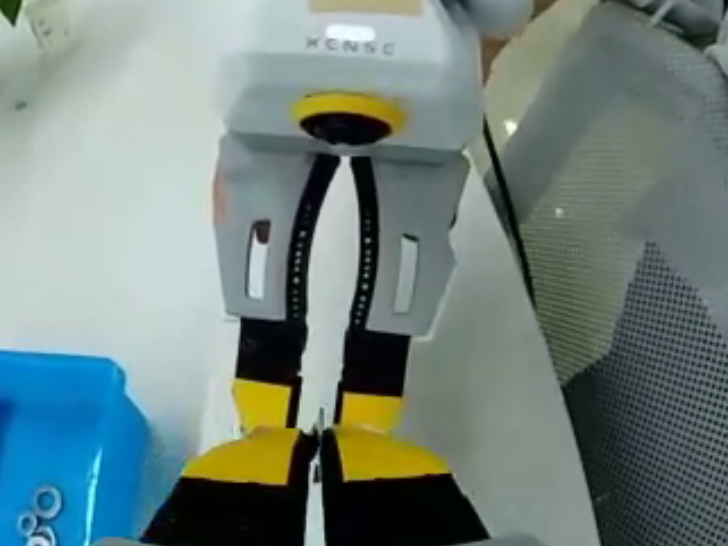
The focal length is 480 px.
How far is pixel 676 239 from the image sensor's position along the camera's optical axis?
0.805ft

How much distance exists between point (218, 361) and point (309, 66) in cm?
19.9

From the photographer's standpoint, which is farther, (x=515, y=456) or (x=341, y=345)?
(x=341, y=345)

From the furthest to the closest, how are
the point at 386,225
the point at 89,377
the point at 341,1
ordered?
the point at 89,377 → the point at 386,225 → the point at 341,1

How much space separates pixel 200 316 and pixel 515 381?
186 mm

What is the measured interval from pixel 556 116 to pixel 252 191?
0.804ft

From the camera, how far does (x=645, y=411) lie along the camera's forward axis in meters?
0.245

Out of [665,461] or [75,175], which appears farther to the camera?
[75,175]

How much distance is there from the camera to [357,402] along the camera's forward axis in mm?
161

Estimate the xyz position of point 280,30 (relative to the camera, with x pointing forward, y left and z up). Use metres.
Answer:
(0.093, 0.017, 0.052)

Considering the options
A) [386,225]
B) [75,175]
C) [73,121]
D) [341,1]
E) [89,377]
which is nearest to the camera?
[341,1]

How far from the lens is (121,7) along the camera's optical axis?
2.177ft

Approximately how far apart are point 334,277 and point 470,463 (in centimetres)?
14.0

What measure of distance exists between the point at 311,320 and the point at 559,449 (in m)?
0.157

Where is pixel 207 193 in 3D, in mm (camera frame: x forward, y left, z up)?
(346, 118, 59)

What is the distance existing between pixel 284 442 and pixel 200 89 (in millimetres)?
441

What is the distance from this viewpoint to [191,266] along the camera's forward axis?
301mm

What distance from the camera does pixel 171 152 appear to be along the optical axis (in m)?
0.380

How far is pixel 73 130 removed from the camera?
407mm

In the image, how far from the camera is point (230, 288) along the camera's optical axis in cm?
16.1

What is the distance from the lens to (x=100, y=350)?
255 mm

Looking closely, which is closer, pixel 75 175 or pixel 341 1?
pixel 341 1

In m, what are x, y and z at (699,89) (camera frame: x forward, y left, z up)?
(0.212, -0.198, 0.096)
